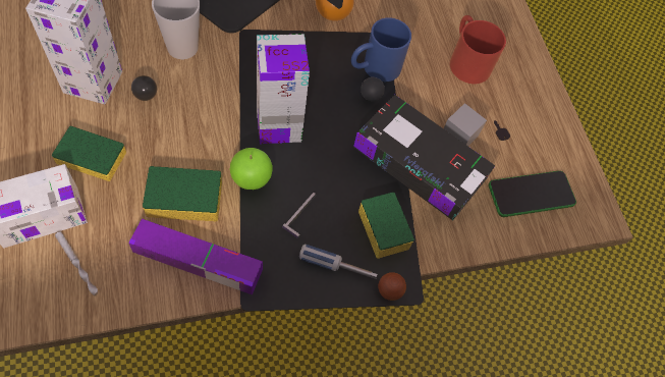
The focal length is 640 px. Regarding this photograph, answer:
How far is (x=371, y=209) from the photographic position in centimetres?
101.8

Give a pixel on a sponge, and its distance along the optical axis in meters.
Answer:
(385, 224), 1.008 meters

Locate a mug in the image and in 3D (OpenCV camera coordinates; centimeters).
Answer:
[381,56], at (8.6, -23.2, 113.6)

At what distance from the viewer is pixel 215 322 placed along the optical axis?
1.80 meters

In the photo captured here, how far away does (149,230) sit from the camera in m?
0.96

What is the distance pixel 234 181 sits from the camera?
3.390 ft

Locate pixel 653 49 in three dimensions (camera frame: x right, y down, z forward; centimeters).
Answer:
(124.5, -53.9, 248.5)

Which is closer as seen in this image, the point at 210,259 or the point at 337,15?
the point at 210,259

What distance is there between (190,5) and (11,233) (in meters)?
0.48

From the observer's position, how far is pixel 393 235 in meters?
1.00

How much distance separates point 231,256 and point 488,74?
1.958 feet

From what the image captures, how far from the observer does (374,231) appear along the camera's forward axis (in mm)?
1001

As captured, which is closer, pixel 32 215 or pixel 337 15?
pixel 32 215

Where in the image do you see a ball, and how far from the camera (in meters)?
[392,286], 0.959 meters

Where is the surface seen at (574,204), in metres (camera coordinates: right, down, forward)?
(0.420, 0.027, 1.104)

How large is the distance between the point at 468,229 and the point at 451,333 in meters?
0.88

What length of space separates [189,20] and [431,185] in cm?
48.6

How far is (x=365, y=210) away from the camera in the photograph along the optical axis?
1018 mm

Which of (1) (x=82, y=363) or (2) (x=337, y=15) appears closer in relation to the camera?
(2) (x=337, y=15)

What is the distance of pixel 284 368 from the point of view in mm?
1762
